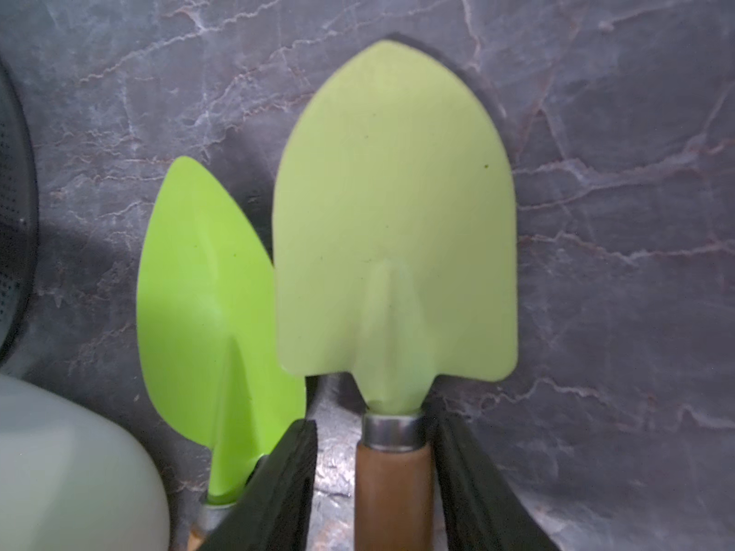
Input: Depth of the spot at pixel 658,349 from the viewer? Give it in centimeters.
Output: 8.1 centimeters or so.
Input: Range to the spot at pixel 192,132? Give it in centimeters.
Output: The camera is 12.6 centimeters from the spot at pixel 192,132.
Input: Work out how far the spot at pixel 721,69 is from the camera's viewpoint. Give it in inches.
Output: It's roughly 2.9 inches from the lens.
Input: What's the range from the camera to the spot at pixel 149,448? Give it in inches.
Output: The camera is 5.6 inches from the spot at pixel 149,448.
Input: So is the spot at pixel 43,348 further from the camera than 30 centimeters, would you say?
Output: no
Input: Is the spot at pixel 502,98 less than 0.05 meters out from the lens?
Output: no
